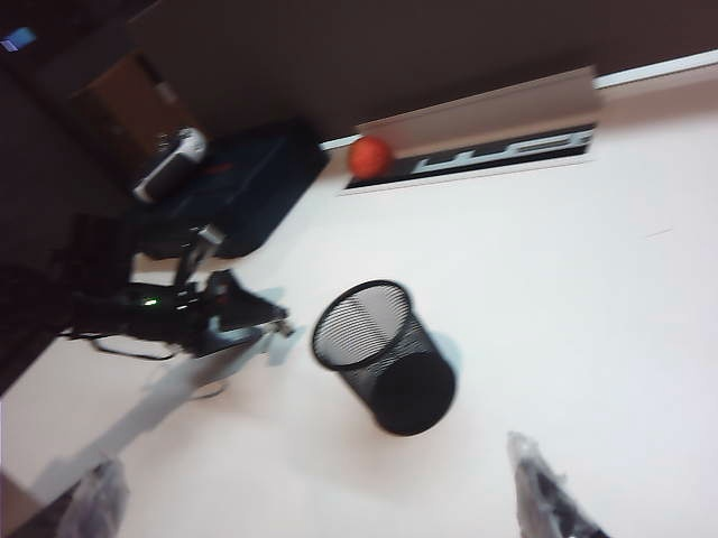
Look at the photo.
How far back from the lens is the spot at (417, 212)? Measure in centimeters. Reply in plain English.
The spot at (417, 212) sits 65.4 cm from the camera.
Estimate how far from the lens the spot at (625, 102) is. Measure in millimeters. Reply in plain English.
Along the camera's viewing axis, the spot at (625, 102) is 604 mm out.
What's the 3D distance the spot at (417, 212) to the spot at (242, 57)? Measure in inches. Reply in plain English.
The distance separating the spot at (417, 212) and the spot at (242, 57) is roughly 17.5 in.
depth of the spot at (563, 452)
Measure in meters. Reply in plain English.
From the lens, the spot at (563, 452) is about 0.346 m away.
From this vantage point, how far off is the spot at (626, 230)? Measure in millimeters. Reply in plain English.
Seen from the camera, the spot at (626, 230) lies at a depth of 461 mm.
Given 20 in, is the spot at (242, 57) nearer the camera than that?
no
